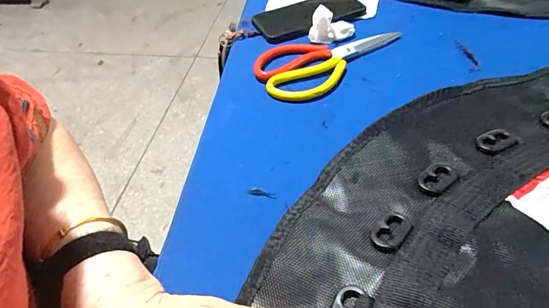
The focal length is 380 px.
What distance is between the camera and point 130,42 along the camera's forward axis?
2.047m

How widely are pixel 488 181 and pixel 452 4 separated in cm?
37.1

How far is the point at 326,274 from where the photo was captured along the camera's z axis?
0.303 m

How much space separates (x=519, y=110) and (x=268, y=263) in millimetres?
323

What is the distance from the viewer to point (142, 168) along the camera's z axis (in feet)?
4.460

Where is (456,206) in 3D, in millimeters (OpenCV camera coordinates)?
(159, 46, 339)

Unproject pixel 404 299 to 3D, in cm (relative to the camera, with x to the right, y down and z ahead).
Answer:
(9.6, 10.7, 28.4)

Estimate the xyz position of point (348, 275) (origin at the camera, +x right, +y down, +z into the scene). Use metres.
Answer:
(0.057, 0.095, 0.300)

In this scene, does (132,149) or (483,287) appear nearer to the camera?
(483,287)

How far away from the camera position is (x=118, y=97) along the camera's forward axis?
66.10 inches

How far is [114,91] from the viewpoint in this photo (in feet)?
5.577

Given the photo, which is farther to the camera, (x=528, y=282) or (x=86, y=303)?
(x=528, y=282)

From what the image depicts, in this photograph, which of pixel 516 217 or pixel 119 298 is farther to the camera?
pixel 516 217

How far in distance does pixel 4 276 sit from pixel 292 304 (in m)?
0.188

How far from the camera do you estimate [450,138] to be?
1.278 feet

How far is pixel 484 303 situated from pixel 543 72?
1.092 ft

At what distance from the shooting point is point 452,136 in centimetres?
39.1

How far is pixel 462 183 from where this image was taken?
35.6 cm

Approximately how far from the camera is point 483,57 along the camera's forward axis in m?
0.492

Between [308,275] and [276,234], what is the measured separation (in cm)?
4.3

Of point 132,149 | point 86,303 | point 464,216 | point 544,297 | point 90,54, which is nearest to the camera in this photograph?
point 86,303

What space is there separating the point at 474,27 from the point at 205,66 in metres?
1.450

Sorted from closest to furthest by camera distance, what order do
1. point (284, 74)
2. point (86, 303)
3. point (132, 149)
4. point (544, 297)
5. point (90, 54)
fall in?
point (86, 303) < point (544, 297) < point (284, 74) < point (132, 149) < point (90, 54)
